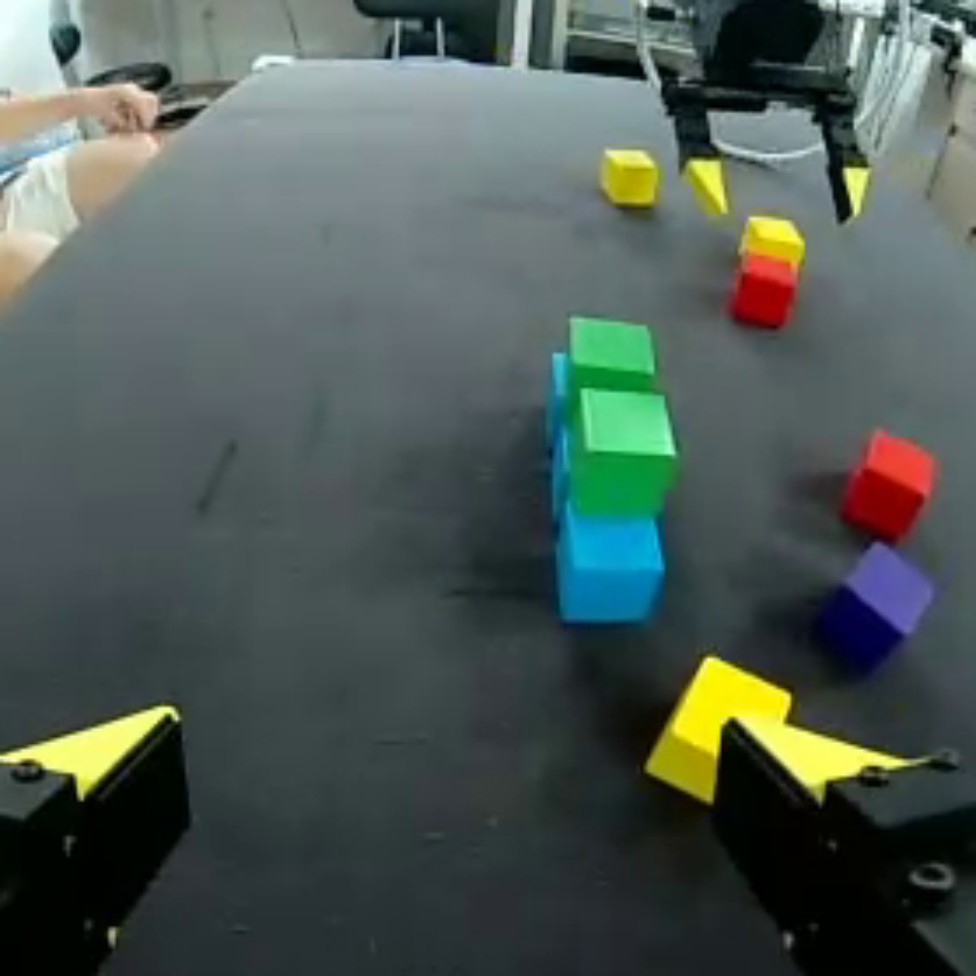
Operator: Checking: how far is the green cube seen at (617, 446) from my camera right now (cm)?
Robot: 22.6 centimeters from the camera.
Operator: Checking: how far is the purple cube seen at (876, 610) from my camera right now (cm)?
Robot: 21.6 centimeters from the camera.
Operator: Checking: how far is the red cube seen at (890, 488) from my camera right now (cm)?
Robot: 26.4 centimeters from the camera.
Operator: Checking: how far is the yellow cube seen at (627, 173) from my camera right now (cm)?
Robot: 47.0 centimeters from the camera.
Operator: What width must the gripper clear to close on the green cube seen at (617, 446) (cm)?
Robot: I'd say 3.3 centimeters.
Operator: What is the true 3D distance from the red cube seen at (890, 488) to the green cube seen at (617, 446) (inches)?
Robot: Roughly 5.3 inches.
